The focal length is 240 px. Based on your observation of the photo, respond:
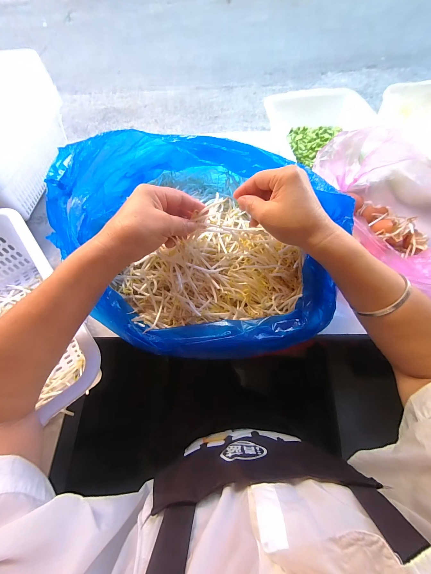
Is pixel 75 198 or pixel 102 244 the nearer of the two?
pixel 102 244

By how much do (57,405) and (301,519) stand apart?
26.1cm

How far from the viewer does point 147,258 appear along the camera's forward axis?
0.345m

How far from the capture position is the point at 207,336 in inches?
12.08

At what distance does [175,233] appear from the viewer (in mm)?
275

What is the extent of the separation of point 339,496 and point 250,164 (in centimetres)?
41.0

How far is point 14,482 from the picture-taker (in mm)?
188

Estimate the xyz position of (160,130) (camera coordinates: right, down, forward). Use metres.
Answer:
(-0.517, -1.477, 2.223)

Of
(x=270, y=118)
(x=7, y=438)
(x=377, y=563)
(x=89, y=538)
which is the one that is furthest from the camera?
(x=270, y=118)

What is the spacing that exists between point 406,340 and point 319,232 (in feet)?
0.515

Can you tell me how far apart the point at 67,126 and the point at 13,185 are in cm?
225.9

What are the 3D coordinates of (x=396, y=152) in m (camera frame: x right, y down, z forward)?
(0.314, -0.233, 0.410)

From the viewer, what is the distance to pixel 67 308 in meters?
0.233

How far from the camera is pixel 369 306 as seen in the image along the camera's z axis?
0.274 meters

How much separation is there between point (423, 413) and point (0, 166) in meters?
0.778

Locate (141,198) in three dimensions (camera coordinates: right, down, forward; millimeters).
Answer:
(-79, -94, 252)

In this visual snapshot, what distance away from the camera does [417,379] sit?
272 mm

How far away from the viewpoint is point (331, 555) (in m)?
0.143

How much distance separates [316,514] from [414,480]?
0.115 meters

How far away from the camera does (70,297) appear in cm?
23.0

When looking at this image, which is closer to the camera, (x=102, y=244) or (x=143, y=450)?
(x=102, y=244)

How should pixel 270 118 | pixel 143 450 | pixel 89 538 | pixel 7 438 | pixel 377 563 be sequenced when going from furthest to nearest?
pixel 270 118, pixel 143 450, pixel 7 438, pixel 89 538, pixel 377 563

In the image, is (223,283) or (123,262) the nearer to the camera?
(123,262)
